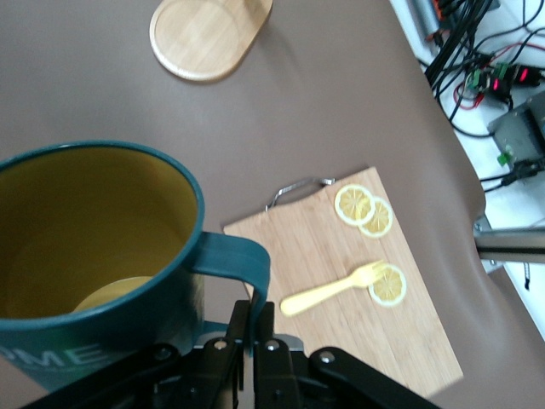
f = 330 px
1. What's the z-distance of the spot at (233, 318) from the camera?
About 14.3 cm.
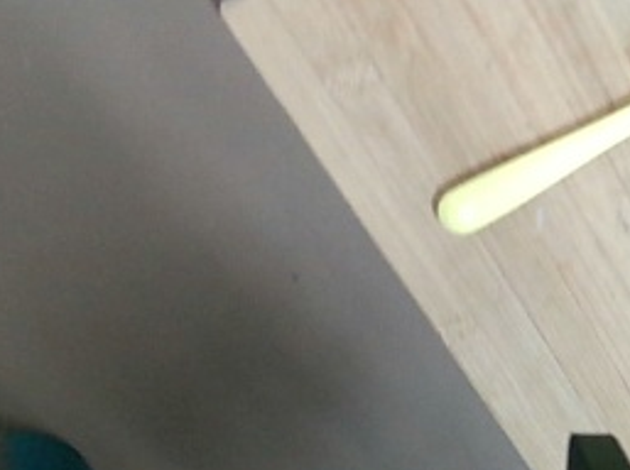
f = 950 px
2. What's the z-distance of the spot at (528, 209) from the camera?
About 42.4 cm.
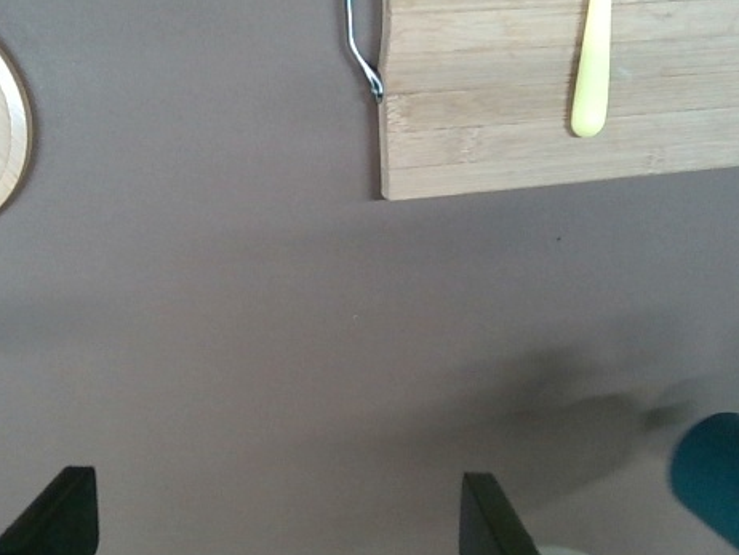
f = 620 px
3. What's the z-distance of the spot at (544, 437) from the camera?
About 49.8 cm.
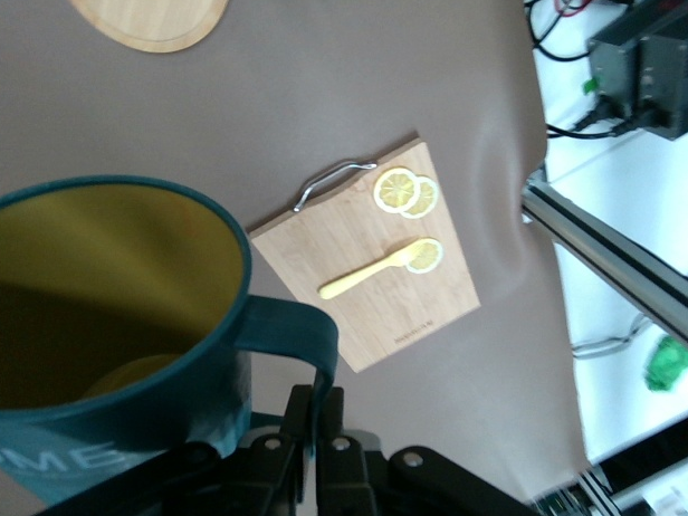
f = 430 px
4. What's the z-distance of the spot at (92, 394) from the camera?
About 17.4 cm.
